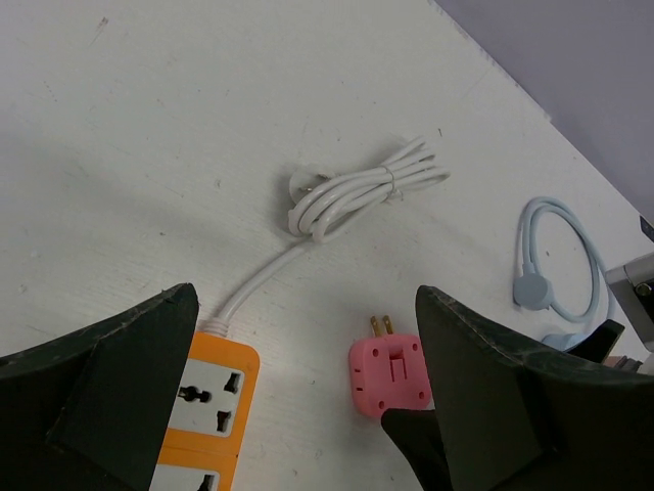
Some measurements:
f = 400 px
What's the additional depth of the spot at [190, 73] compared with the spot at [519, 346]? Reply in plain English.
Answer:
Roughly 7.6 inches.
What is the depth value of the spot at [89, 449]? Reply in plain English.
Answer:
About 3.3 inches from the camera.
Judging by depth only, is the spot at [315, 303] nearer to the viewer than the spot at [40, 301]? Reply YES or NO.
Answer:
NO
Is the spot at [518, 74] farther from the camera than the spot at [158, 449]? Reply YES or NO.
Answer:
YES
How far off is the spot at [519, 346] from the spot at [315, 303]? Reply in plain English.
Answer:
That's roughly 8.2 inches.
